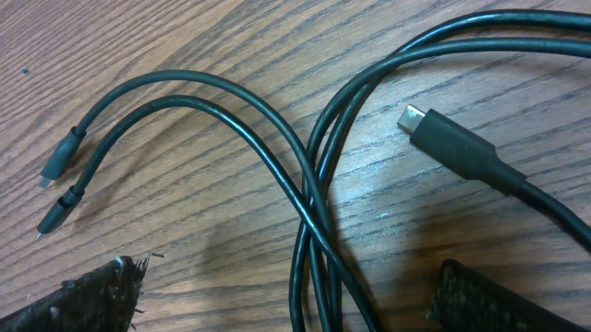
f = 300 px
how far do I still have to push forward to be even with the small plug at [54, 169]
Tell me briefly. Looks like 6.4 centimeters.
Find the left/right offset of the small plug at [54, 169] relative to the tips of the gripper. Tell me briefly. Something like 12.2 centimeters to the left.
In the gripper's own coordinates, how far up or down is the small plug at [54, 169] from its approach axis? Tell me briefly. 0.6 centimeters up relative to the gripper axis.
